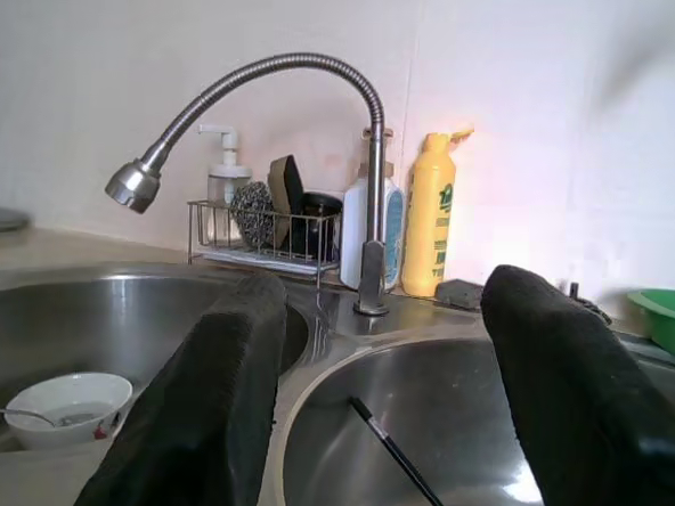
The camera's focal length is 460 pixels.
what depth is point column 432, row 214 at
0.506m
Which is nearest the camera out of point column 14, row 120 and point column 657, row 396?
Point column 657, row 396
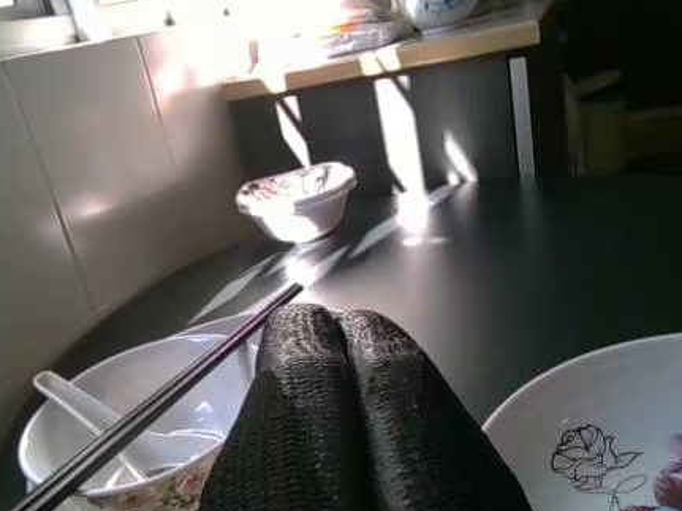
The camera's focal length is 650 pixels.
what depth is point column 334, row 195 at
0.684m
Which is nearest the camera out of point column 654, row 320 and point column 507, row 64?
Point column 654, row 320
